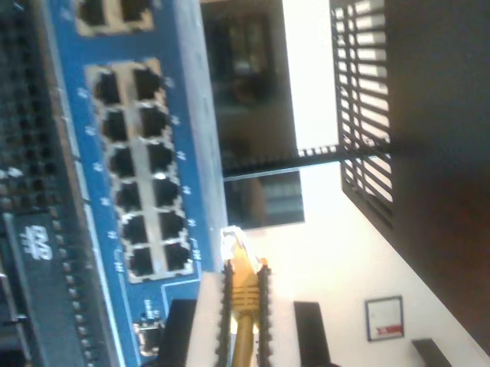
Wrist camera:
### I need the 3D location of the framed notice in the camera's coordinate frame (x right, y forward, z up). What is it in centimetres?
(103.5, 364.6, -100.7)

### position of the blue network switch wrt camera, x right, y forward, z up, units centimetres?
(-4.3, 16.9, 4.5)

